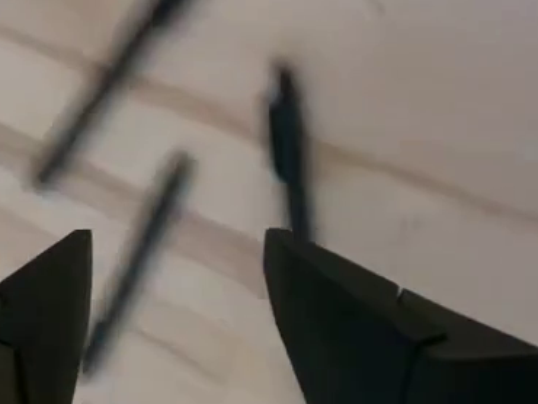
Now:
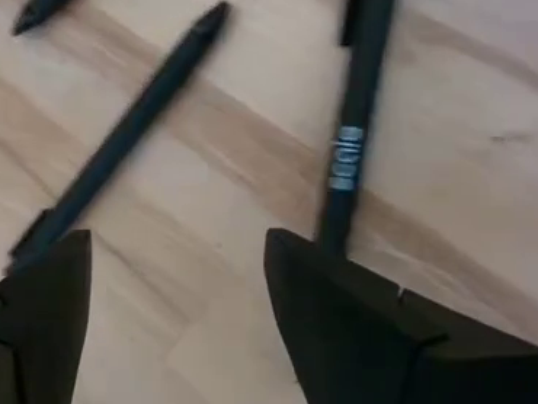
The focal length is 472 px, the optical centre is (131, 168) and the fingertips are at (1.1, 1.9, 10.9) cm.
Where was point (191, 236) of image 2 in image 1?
[204, 319]
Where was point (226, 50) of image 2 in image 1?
[196, 183]
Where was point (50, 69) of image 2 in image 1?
[63, 211]
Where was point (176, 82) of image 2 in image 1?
[164, 209]
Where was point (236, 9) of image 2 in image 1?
[195, 153]
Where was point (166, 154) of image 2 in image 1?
[171, 264]
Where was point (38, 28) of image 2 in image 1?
[46, 184]
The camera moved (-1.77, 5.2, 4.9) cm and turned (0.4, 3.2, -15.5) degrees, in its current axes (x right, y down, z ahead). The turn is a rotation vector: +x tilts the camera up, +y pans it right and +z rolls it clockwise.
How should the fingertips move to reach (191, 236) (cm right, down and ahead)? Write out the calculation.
Match in image 1: (204, 319)
Lens distortion: small
Corrected for the turn = (204, 319) rotated by (-0.4, -3.2, 15.5) degrees = (134, 332)
Parallax in y = 332 - 236 = 96 px
Pixels from centre = 332 - 168 = 164 px
Depth = (focal length * move down - pixels from centre * move ahead) / parallax = (472 * 5.2 - 164 * 4.9) / 96 = (2454.4 - 803.6) / 96 = 1650.8 / 96 = 17.2 cm
Right of the camera = (x - centre x) * depth / focal length = (191 - 131) * 17.2 / 472 = 2.2 cm
Down from the camera = (y - centre y) * depth / focal length = (236 - 168) * 17.2 / 472 = 2.5 cm
From the fingertips = (right, down, depth) - fingertips = (2.2, 2.5, 17.2) - (1.1, 1.9, 10.9) = (1.1, 0.6, 6.3) cm
Between the fingers? no
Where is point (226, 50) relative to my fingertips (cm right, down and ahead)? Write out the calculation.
Match in image 1: (196, 183)
Lens distortion: small
Corrected for the turn = (196, 183) rotated by (-0.4, -3.2, 15.5) degrees = (163, 199)
Parallax in y = 199 - 50 = 149 px
Pixels from centre = 199 - 168 = 31 px
Depth = (focal length * move down - pixels from centre * move ahead) / parallax = (472 * 5.2 - 31 * 4.9) / 149 = (2454.4 - 151.9) / 149 = 2302.5 / 149 = 15.5 cm
Right of the camera = (x - centre x) * depth / focal length = (226 - 131) * 15.5 / 472 = 3.1 cm
Down from the camera = (y - centre y) * depth / focal length = (50 - 168) * 15.5 / 472 = -3.9 cm
From the fingertips = (right, down, depth) - fingertips = (3.1, -3.9, 15.5) - (1.1, 1.9, 10.9) = (2.0, -5.8, 4.6) cm
Between the fingers? no
